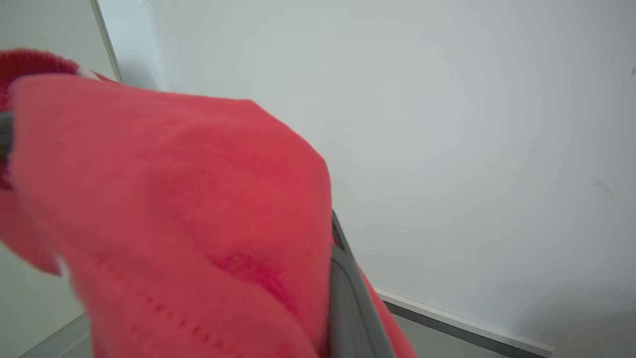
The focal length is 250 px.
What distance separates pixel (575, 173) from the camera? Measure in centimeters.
33.2 centimeters

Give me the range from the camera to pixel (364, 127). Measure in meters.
0.477 meters

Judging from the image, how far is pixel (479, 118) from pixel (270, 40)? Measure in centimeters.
41.7 centimeters

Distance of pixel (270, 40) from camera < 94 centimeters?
Yes

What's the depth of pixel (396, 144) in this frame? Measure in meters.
0.461 meters

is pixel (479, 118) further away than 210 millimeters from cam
Yes

